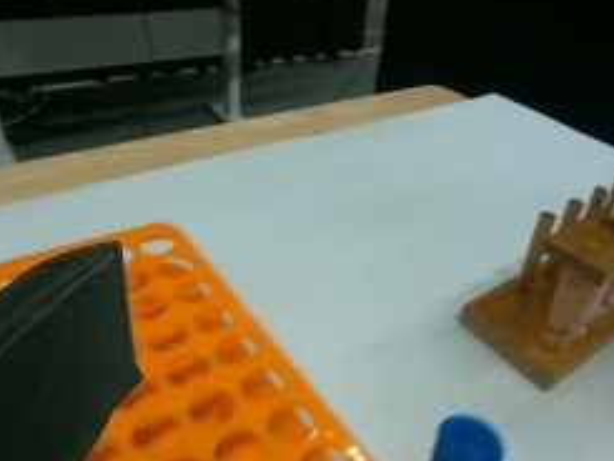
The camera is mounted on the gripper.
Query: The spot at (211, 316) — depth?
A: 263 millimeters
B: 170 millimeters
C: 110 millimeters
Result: A
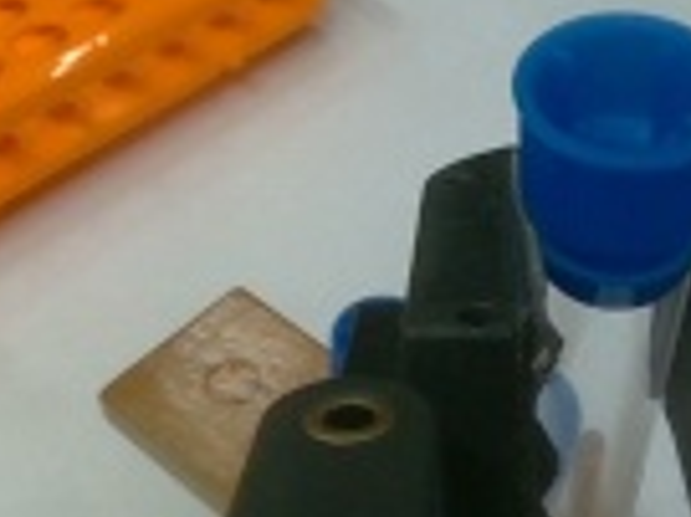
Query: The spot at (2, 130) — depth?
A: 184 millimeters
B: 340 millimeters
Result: B
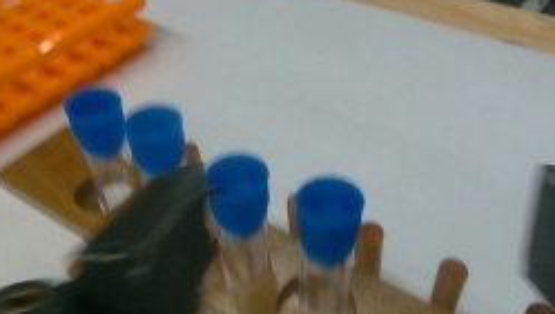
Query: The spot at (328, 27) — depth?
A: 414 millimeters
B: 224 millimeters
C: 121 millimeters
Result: A
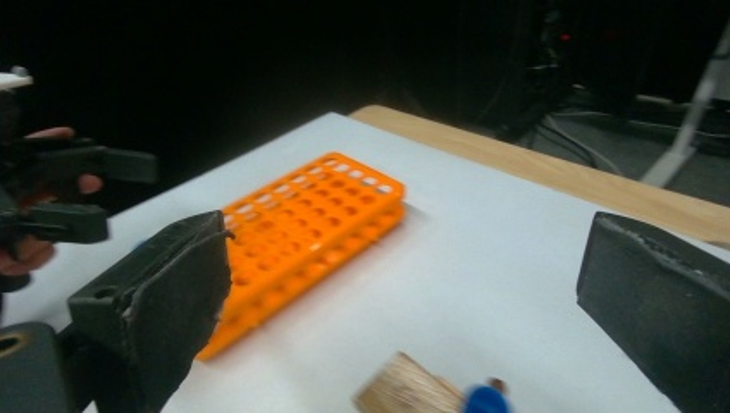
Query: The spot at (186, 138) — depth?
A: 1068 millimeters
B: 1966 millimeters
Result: A
